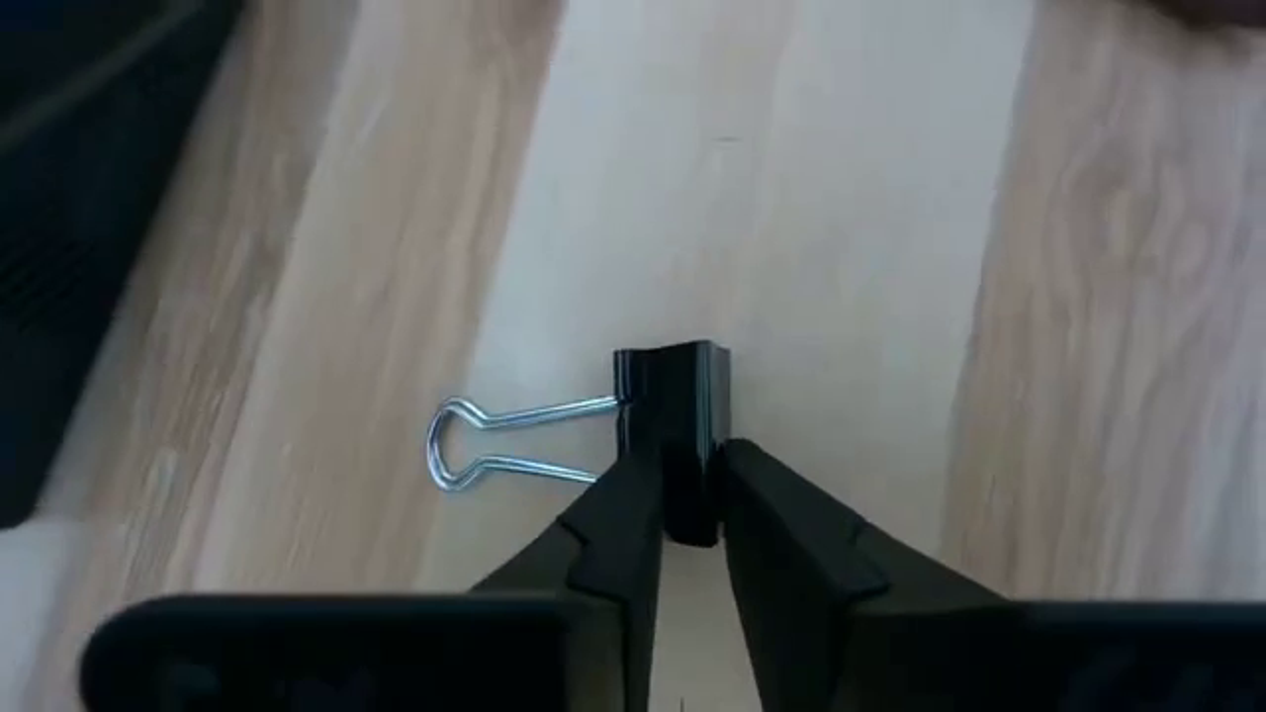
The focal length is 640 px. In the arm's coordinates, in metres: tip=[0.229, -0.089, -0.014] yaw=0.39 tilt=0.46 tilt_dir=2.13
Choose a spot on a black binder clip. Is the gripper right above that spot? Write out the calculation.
Black binder clip: at (669, 428)
Going straight down, the gripper lands at: (696, 474)
Gap right in the image ≈ -0.005 m
Gap up in the image ≈ 0.007 m
Image right, in the arm's axes = (cos(yaw), sin(yaw)) = (cos(0.39), sin(0.39)) = (0.925, 0.380)
Image up, in the arm's axes = (-sin(yaw), cos(yaw)) = (-0.380, 0.925)
Move = gap right × image right + gap up × image up = -0.005 × (0.925, 0.380) + 0.007 × (-0.380, 0.925) = (-0.007, 0.005) m
Goal = tip + move = (0.229, -0.089) + (-0.007, 0.005) = (0.222, -0.084) m
Length of the move = √((-0.007)² + 0.005²) = 0.009 m
Lined up (within 0.02 m)? 0.009 < 0.02, so yes
